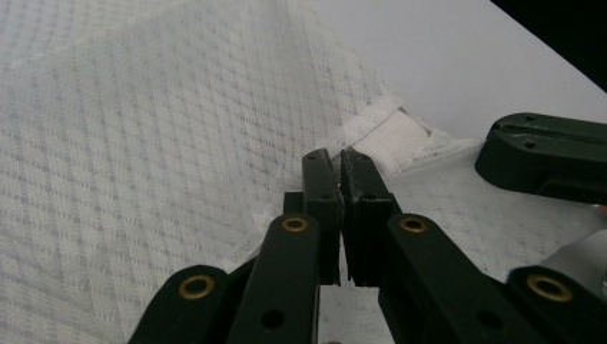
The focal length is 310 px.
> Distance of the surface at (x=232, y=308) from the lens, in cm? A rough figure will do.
about 6cm
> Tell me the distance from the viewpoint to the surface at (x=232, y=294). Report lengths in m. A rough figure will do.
about 0.06m
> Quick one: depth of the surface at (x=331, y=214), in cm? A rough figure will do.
about 8cm
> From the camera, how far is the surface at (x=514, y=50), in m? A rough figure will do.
about 0.27m
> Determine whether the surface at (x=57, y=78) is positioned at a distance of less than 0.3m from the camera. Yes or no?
yes
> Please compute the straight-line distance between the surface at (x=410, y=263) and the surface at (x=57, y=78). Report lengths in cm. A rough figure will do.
about 16cm
